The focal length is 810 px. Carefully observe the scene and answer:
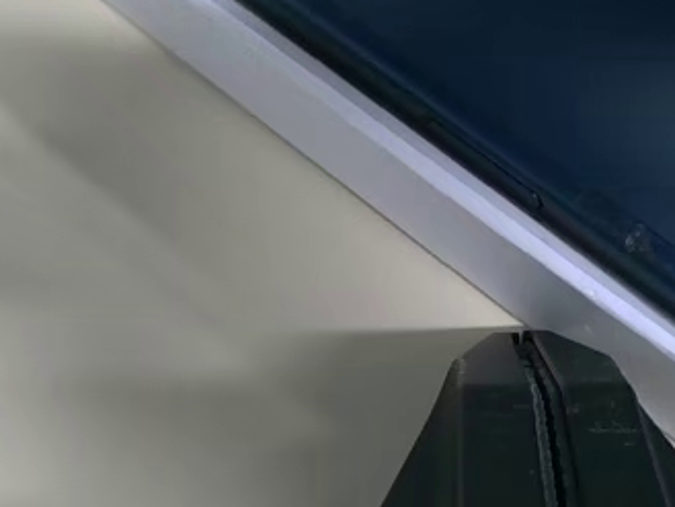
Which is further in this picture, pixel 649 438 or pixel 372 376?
pixel 372 376

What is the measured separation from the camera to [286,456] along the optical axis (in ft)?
0.32

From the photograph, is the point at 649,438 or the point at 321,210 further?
the point at 321,210

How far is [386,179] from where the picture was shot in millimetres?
100

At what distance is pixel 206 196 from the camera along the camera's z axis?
0.11m

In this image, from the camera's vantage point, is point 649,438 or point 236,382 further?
point 236,382

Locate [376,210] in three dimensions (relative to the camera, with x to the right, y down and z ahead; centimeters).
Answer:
(0.5, -0.6, 10.9)

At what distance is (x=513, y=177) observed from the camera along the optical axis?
91 millimetres

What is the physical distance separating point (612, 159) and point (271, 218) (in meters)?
0.05

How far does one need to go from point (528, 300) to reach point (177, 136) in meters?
0.05

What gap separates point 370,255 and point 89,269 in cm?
3.6

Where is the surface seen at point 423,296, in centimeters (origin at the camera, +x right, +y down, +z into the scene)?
(1.1, 0.6, 10.5)

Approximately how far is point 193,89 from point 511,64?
47 mm

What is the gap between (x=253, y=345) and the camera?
0.343ft

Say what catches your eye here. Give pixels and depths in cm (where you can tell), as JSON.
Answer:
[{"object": "phone", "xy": [612, 21]}, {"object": "white box", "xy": [407, 212], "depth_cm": 10.1}]

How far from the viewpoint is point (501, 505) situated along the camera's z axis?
61 millimetres

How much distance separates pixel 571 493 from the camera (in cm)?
6.3

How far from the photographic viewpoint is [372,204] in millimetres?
106
